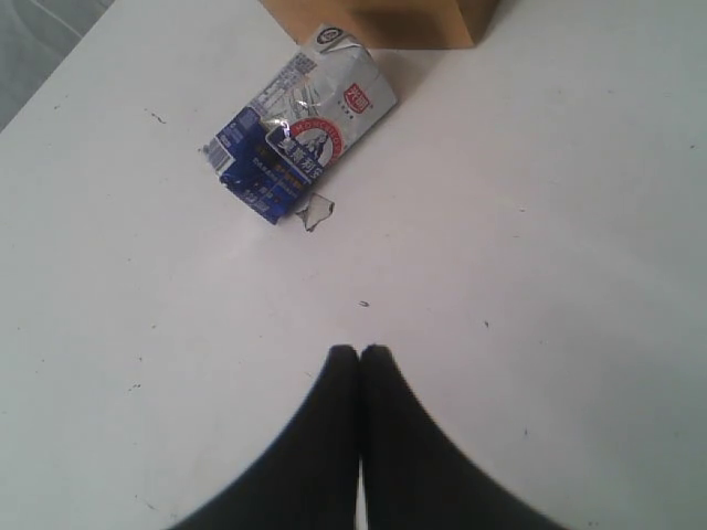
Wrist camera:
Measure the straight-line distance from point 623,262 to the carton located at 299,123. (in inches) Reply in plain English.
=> About 6.4 inches.
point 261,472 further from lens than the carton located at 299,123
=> no
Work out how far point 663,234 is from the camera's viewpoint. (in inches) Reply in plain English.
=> It's roughly 8.0 inches from the lens.
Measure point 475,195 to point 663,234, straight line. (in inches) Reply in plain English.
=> approx 3.1 inches
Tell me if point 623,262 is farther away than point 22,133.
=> no
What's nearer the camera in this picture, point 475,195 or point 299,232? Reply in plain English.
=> Point 475,195 is the nearer one.
